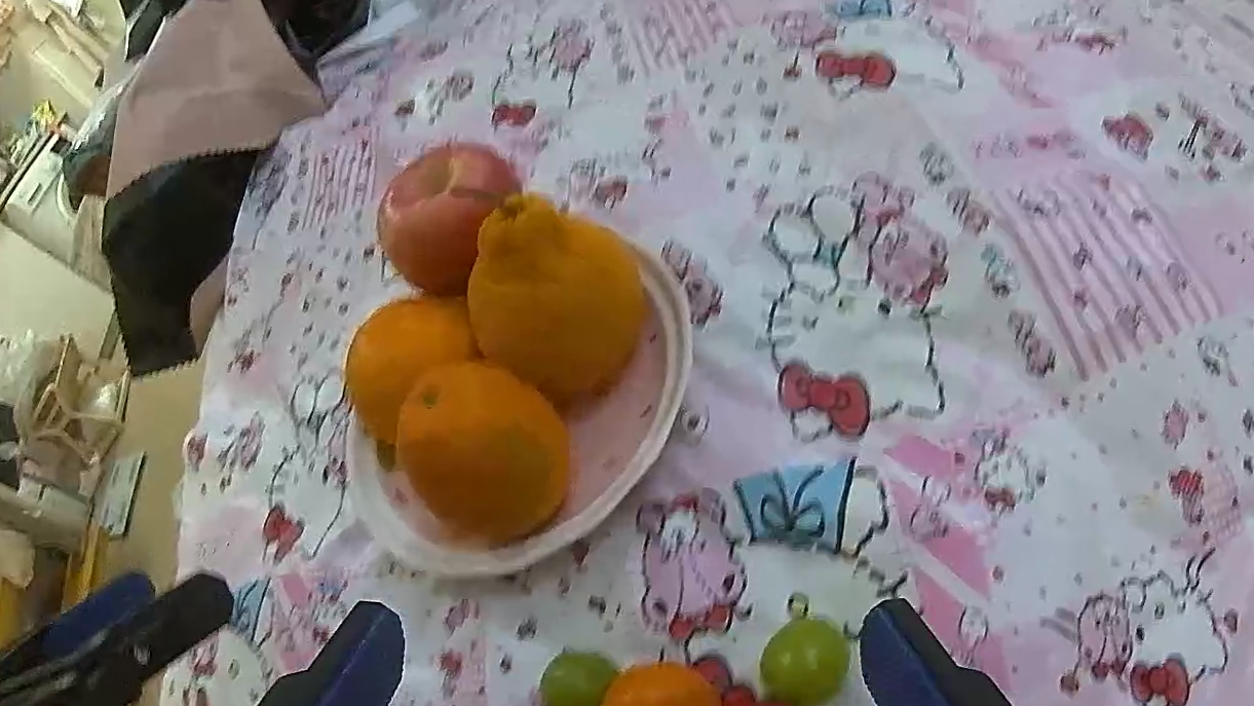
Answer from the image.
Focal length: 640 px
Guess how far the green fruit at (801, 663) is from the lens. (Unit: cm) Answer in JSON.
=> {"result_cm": 20.2}
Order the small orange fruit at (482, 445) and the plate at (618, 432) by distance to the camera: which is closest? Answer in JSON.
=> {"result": "small orange fruit"}
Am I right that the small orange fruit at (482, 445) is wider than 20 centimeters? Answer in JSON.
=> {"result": false}
